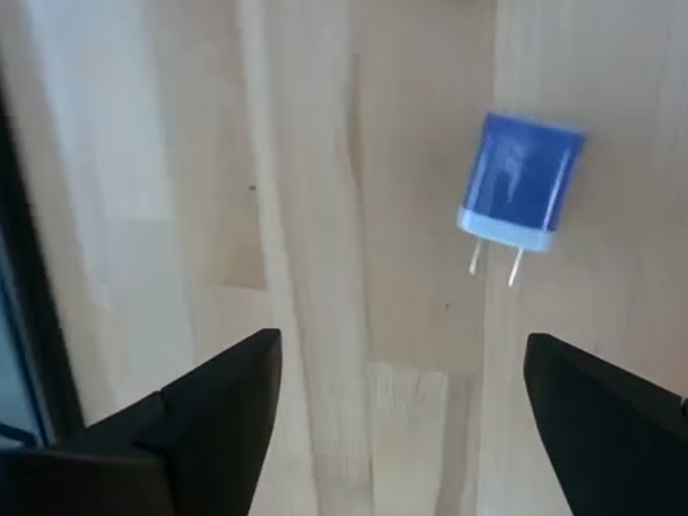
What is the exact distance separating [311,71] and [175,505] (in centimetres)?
15.8

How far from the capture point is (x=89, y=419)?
306 millimetres

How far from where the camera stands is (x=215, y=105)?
206 mm

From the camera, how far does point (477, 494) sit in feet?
0.68

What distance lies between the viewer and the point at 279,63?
18.9 cm

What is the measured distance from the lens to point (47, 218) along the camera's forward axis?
269 millimetres

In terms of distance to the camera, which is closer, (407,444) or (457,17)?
(457,17)

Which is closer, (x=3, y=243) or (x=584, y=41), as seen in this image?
(x=584, y=41)

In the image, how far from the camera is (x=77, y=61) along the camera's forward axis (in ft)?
0.75

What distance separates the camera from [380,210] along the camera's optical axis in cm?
18.9

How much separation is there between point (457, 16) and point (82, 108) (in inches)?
6.89

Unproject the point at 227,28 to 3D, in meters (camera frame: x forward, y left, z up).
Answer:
(0.194, 0.044, 0.087)

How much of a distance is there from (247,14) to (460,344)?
0.480 feet

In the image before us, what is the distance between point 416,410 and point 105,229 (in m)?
0.17

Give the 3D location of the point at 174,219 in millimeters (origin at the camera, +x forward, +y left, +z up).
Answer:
(232, 77, 17)

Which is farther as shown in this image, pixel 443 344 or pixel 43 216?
pixel 43 216

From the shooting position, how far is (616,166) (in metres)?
0.15

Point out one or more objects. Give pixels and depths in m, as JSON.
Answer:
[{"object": "small blue charger", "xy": [519, 177], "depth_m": 0.137}]
